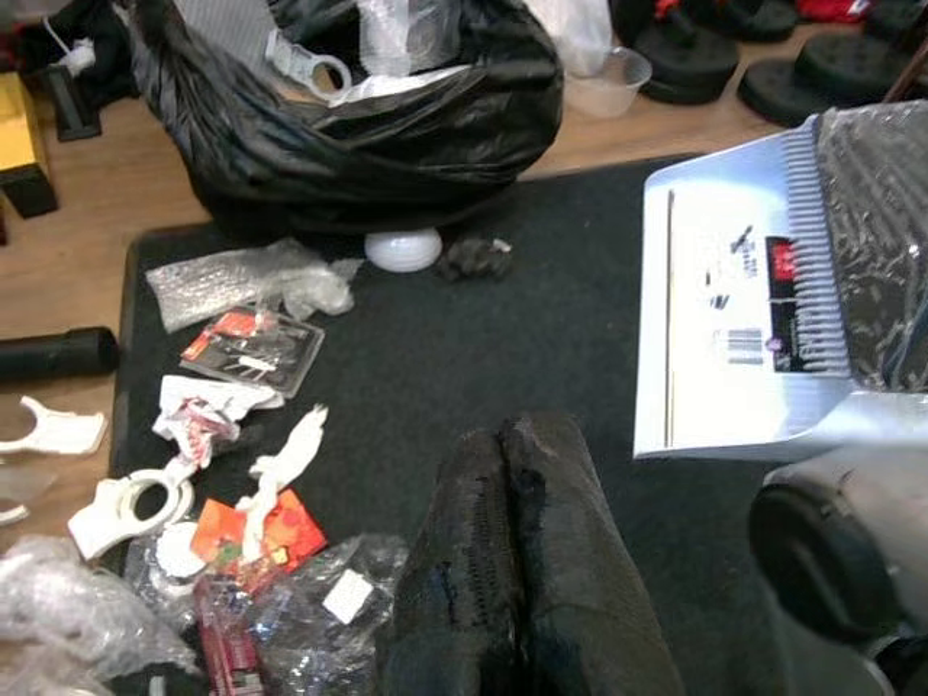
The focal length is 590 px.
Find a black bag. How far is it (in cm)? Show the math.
Location: (408, 160)
Edges: (158, 117), (560, 117)
Size in pixels = 560 − 158 = 402 px
Real size ≈ 46.5 cm
Depth = focal length × real size / size in pixels = 590 × 46.5 / 402 = 68.2 cm
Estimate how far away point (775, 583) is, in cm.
35.5
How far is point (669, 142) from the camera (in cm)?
97.9
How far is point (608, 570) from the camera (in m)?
0.062
